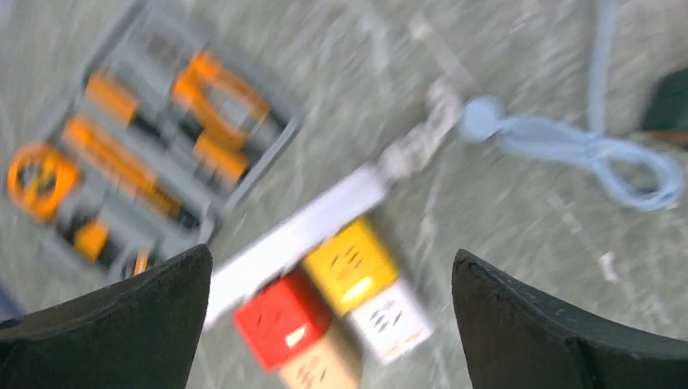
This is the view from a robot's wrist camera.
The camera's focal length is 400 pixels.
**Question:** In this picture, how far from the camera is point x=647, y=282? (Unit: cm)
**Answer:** Roughly 38.5 centimetres from the viewpoint.

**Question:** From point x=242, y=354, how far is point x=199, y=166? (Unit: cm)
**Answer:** Straight line: 19.7 centimetres.

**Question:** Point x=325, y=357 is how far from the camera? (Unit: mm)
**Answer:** Somewhere near 348 millimetres.

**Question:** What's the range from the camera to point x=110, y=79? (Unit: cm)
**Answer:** The camera is 39.5 centimetres from point x=110, y=79.

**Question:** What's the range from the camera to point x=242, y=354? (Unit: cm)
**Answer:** Around 41.2 centimetres.

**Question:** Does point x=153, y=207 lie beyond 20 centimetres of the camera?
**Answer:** yes

